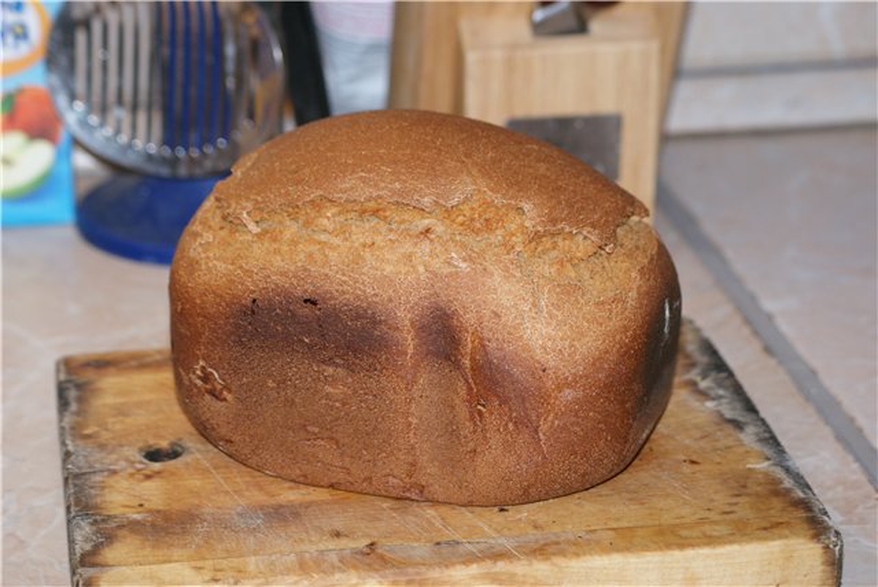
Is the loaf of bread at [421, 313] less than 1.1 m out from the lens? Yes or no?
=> Yes.
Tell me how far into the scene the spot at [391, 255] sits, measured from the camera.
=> Roughly 0.743 m.
